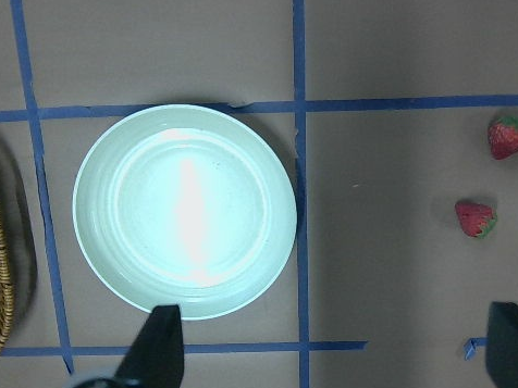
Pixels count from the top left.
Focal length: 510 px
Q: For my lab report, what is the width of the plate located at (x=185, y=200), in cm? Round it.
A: 20 cm.
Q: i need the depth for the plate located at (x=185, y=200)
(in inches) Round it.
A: 18 in.
